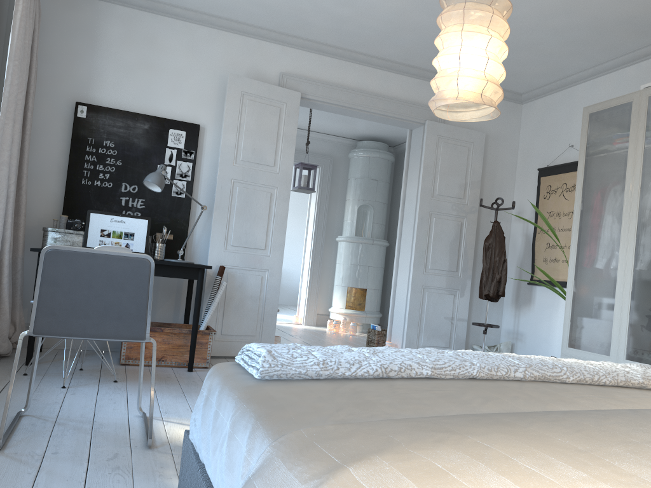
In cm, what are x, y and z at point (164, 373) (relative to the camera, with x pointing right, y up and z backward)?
(-109, -81, -383)

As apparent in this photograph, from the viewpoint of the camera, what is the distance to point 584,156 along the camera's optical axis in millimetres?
4008

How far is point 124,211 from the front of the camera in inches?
176

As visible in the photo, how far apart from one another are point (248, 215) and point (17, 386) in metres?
2.21

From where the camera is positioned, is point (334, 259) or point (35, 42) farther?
point (334, 259)

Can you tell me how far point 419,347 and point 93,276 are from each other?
12.2 feet

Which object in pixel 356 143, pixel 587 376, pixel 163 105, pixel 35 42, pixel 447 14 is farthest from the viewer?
pixel 356 143

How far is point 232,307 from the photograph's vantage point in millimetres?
4689

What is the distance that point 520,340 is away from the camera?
5.51m

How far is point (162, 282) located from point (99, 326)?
7.78ft

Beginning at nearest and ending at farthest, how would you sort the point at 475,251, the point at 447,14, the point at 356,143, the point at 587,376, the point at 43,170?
the point at 587,376
the point at 447,14
the point at 43,170
the point at 475,251
the point at 356,143

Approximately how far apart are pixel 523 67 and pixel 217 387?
4.70m

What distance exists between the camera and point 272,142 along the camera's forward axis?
483 centimetres

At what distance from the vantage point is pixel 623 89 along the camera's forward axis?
4.67 meters

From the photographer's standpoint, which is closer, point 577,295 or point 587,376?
point 587,376

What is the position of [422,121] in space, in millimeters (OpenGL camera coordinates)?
(932, 1276, -5419)

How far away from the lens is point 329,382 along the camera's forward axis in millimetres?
1313

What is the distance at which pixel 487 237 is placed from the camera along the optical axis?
527 cm

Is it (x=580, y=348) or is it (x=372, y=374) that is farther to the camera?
(x=580, y=348)

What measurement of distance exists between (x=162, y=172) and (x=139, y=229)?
461 mm

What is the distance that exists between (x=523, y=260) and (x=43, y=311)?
457 cm

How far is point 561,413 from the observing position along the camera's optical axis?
0.97 metres

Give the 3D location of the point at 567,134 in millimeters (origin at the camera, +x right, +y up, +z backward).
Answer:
(2239, 1111, -5217)
